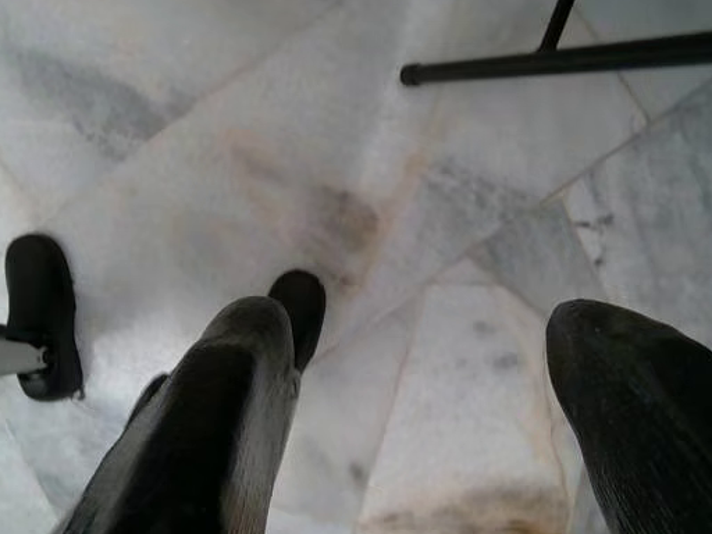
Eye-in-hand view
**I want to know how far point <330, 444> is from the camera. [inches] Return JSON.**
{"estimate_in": 26.7}

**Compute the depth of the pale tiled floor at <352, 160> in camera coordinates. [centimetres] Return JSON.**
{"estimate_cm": 64.9}

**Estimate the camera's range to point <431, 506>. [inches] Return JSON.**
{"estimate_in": 27.2}

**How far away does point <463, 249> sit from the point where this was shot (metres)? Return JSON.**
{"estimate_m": 0.663}

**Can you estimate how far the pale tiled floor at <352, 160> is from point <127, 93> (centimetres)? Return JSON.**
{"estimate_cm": 26.8}

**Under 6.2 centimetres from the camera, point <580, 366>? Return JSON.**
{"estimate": false}

